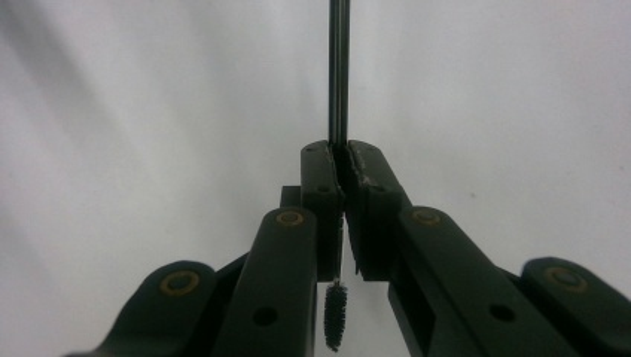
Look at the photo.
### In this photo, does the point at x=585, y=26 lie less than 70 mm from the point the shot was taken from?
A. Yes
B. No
B

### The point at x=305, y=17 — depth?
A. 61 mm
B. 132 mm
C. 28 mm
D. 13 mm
B

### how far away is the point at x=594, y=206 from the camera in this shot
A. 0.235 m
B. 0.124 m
B

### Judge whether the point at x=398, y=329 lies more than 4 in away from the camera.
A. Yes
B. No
A

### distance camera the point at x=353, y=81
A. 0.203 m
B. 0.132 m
B

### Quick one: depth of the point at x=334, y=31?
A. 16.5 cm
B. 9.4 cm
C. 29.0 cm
B

